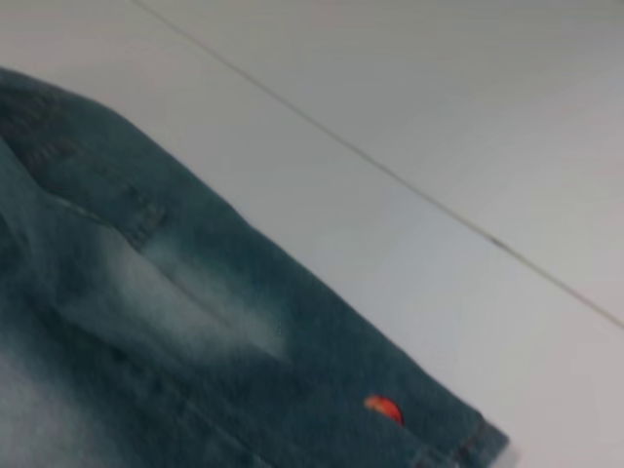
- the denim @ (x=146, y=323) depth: 34.7cm
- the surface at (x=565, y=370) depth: 35.4cm
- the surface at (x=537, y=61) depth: 66.7cm
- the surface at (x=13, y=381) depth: 30.6cm
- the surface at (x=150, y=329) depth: 34.5cm
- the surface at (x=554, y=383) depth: 34.7cm
